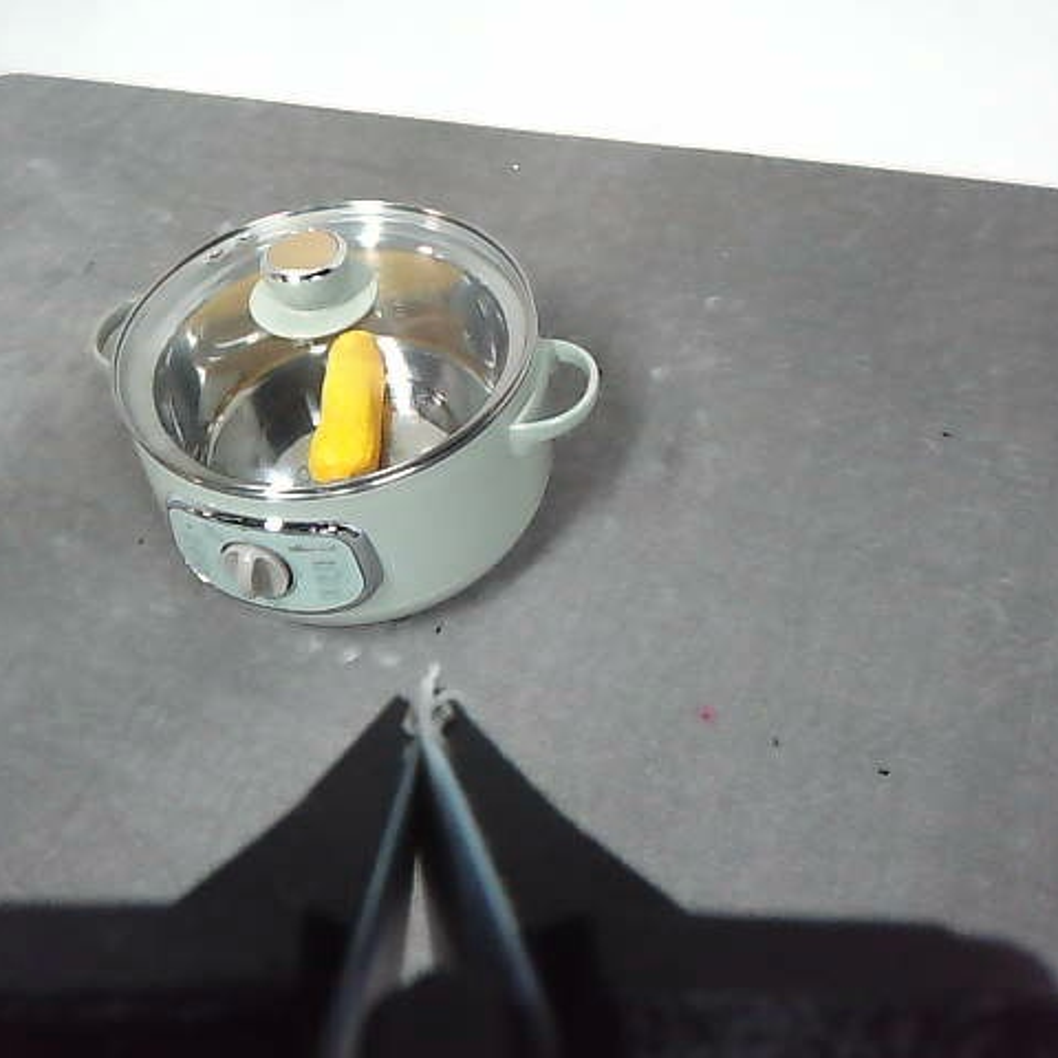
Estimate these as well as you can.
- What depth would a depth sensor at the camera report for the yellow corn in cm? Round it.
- 58 cm
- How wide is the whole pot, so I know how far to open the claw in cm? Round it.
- 23 cm
